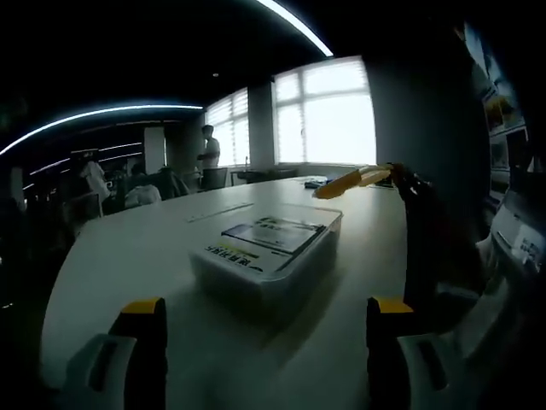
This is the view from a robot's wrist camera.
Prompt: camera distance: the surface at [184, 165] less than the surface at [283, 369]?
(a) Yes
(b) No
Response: b

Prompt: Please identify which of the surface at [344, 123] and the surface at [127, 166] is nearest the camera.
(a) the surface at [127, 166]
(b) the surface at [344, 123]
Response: b

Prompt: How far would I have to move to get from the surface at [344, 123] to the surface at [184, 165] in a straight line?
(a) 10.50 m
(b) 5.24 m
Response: b

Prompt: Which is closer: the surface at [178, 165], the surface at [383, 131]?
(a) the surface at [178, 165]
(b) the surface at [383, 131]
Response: b

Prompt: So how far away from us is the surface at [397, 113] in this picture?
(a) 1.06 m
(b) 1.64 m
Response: b

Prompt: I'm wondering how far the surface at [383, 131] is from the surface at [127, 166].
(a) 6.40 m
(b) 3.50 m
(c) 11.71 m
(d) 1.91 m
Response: a

